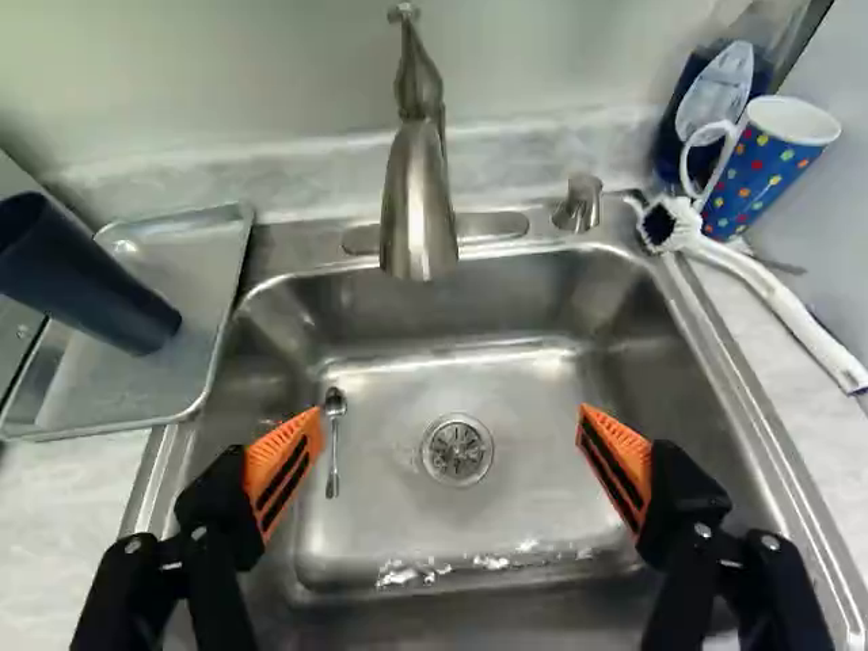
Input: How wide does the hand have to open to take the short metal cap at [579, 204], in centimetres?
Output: That'd be about 5.0 centimetres.
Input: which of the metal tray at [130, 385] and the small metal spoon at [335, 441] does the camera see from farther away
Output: The small metal spoon lies farther out.
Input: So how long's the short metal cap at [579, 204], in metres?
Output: I'd guess 0.073 metres.
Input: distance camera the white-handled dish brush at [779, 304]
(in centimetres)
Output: 35.8 centimetres or so.
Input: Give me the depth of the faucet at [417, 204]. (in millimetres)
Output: That's 194 millimetres.
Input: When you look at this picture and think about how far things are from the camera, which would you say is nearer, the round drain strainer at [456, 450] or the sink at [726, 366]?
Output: It's the sink.
